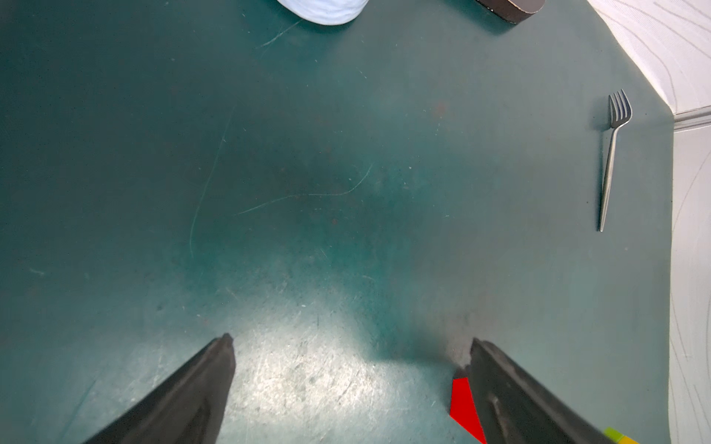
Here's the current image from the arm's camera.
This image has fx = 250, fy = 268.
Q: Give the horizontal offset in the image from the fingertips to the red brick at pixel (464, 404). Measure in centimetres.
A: Relative to the jaws, the side-to-side position of the red brick at pixel (464, 404) is 10.0 centimetres right.
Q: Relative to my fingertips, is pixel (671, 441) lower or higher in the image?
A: Pixel (671, 441) is lower in the image.
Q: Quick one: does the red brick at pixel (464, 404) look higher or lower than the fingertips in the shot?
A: In the shot, the red brick at pixel (464, 404) appears lower than the fingertips.
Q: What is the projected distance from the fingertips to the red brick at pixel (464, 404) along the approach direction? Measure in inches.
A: For the fingertips to be even with the red brick at pixel (464, 404), the arm must advance 2.6 inches.
